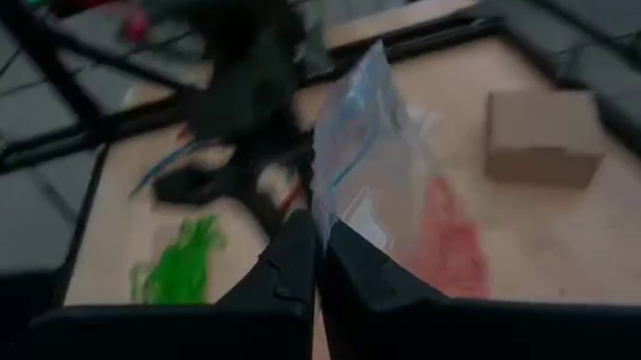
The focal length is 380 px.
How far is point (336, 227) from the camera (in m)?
0.09
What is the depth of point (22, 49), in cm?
56.6
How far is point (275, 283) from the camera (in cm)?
6.4
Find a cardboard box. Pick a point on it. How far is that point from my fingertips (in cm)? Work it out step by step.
Where the fingertips would meet: at (310, 227), depth ≈ 10.9 cm
Cardboard box: at (545, 132), depth ≈ 41.6 cm
Ahead = object depth − fingertip depth = 41.6 − 10.9 = 30.7 cm
Right of the fingertips ≈ 29.2 cm
Down from the fingertips ≈ -5.2 cm
Total distance = √(ahead² + right² + down²) = √(30.7² + 29.2² + (-5.2)²) = 42.7 cm
